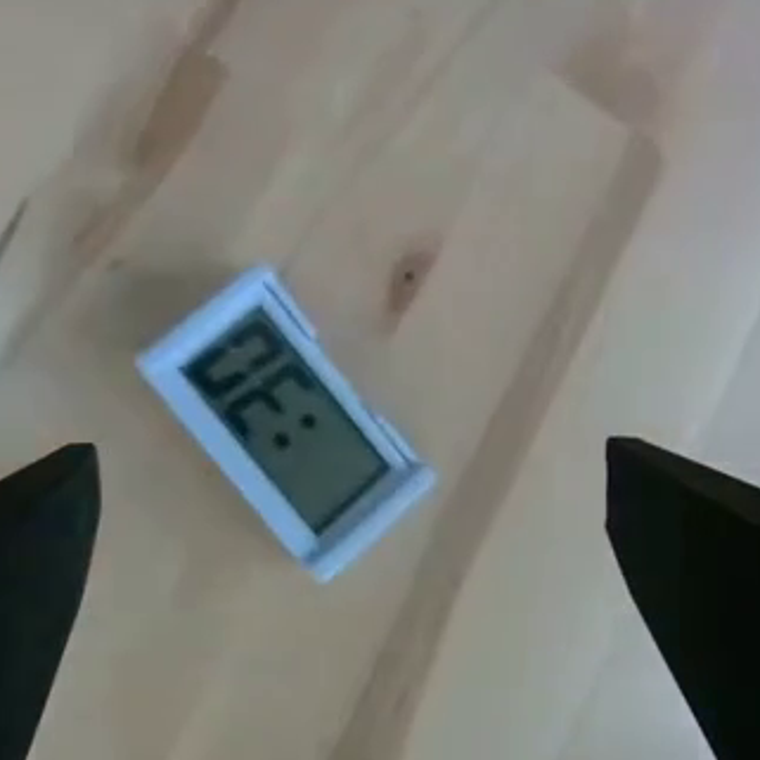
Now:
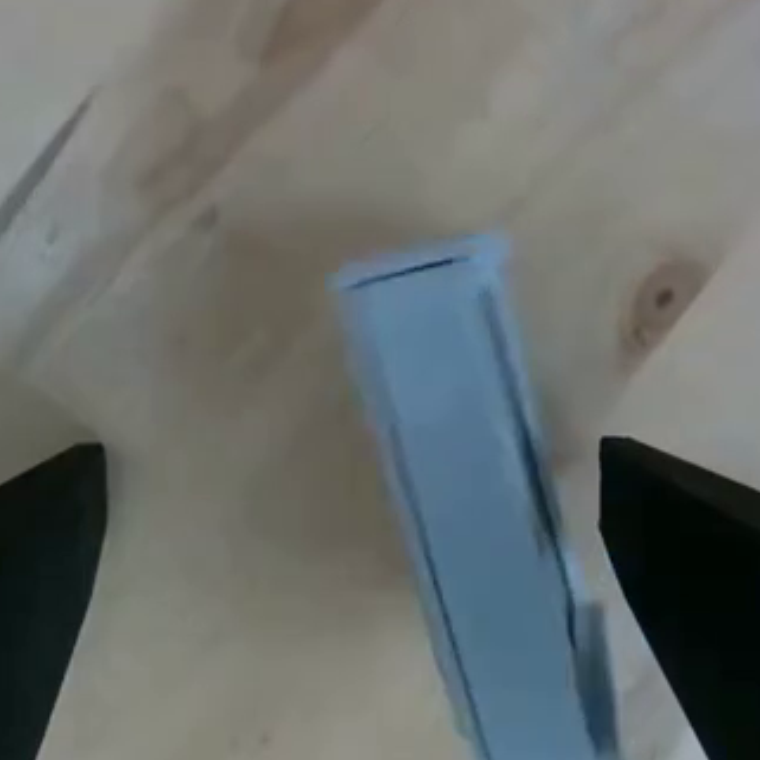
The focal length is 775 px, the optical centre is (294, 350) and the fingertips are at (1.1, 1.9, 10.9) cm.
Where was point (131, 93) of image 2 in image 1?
[51, 196]
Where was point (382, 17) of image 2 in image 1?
[205, 132]
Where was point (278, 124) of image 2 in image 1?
[150, 203]
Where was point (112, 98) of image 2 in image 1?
[40, 201]
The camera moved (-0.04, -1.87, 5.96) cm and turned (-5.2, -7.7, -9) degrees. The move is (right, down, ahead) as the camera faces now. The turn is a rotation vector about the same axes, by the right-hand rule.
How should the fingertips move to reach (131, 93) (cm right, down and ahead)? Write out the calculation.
Same point in image 1: (51, 196)
Lens distortion: small
With the camera's turn undone = (51, 196) rotated by (5.2, 7.7, 9) degrees = (189, 99)
Shift in x = 189 - 131 = 58 px
Pixels from centre = 189 - 294 = -105 px
Depth = (focal length * move right - pixels from centre * move ahead) / shift = (775 * (-0.04) - (-105) * 5.96) / 58 = (-31 - (-625.8)) / 58 = 594.8 / 58 = 10.3 cm
Right of the camera = (x - centre x) * depth / focal length = (131 - 294) * 10.3 / 775 = -2.2 cm
Down from the camera = (y - centre y) * depth / focal length = (93 - 350) * 10.3 / 775 = -3.4 cm
Offset = (right, down, depth) - fingertips = (-2.2, -3.4, 10.3) - (1.1, 1.9, 10.9) = (-3.3, -5.3, -0.6) cm
Between the fingers? no
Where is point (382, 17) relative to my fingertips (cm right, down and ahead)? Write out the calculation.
Same point in image 1: (205, 132)
Lens distortion: small
With the camera's turn undone = (205, 132) rotated by (5.2, 7.7, 9) degrees = (350, 52)
Shift in y = 52 - 17 = 35 px
Pixels from centre = 52 - 350 = -298 px
Depth = (focal length * move down - pixels from centre * move ahead) / shift = (775 * (-1.87) - (-298) * 5.96) / 35 = (-1449.25 - (-1776.08)) / 35 = 326.83 / 35 = 9.3 cm
Right of the camera = (x - centre x) * depth / focal length = (382 - 294) * 9.3 / 775 = 1.1 cm
Down from the camera = (y - centre y) * depth / focal length = (17 - 350) * 9.3 / 775 = -4.0 cm
Offset = (right, down, depth) - fingertips = (1.1, -4.0, 9.3) - (1.1, 1.9, 10.9) = (0.0, -5.9, -1.6) cm
Between the fingers? no
